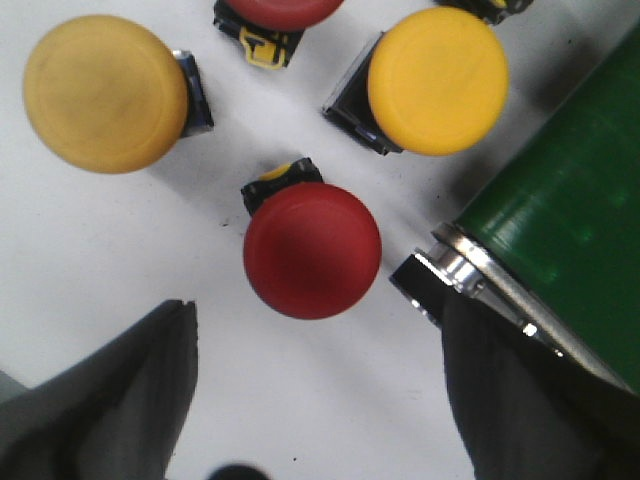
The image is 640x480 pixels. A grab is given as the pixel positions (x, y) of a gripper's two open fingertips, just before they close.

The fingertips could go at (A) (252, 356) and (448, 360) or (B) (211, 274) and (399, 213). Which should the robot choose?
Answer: B

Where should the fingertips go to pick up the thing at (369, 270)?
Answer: [[217, 271], [386, 190]]

